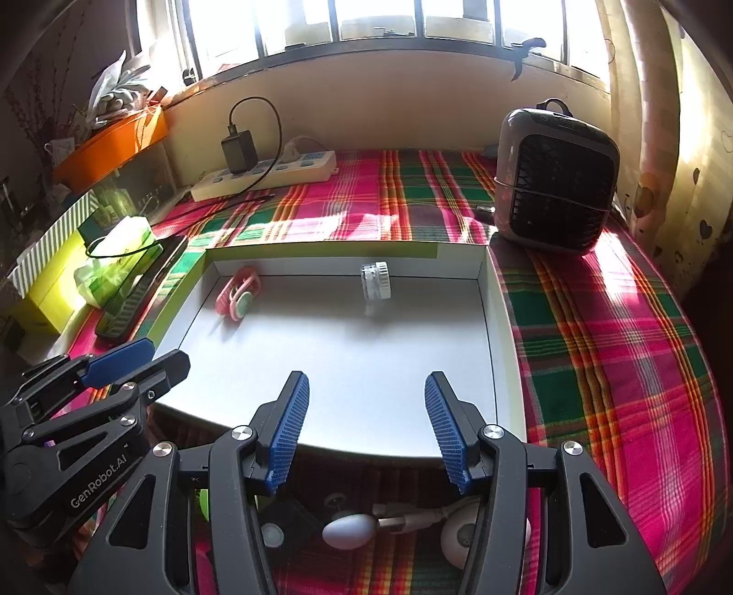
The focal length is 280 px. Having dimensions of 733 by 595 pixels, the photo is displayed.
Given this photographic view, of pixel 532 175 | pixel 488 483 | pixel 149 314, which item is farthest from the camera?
pixel 149 314

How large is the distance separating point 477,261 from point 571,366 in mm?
105

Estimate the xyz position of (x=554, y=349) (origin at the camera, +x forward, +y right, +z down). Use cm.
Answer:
(16.4, 13.3, 3.0)

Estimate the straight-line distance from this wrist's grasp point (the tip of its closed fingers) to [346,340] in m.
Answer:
0.062

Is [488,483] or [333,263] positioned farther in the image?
[333,263]

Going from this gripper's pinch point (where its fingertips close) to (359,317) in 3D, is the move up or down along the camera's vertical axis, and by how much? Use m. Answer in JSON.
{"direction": "up", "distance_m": 0.029}

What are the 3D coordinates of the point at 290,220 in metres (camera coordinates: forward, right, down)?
(0.302, -0.084, -0.098)

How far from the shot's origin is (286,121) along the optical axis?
0.414 metres

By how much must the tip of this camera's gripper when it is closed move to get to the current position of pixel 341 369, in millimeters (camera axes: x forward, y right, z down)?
(45, -15, 2)

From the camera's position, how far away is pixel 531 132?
160mm

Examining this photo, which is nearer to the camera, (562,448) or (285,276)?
(562,448)

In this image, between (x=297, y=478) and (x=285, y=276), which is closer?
(x=297, y=478)

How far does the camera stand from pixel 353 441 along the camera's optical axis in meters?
0.142

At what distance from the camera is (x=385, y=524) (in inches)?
3.89

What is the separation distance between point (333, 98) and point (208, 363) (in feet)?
1.478

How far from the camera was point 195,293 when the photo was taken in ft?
0.699

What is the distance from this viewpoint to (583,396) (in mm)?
138

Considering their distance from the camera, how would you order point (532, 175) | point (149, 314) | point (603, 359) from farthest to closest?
point (149, 314), point (532, 175), point (603, 359)

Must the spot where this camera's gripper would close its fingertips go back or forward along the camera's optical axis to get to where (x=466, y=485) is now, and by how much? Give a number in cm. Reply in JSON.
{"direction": "back", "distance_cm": 6.7}

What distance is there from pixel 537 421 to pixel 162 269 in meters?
0.371

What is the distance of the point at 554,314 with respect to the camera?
0.605ft

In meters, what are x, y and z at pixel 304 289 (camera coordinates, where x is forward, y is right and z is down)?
(0.223, -0.048, -0.014)

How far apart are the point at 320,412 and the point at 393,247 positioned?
12.3 centimetres

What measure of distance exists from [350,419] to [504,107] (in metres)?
0.520

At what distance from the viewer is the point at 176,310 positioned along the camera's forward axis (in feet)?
0.630

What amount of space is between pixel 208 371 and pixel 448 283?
7.57 inches

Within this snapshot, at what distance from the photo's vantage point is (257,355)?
18.6 cm
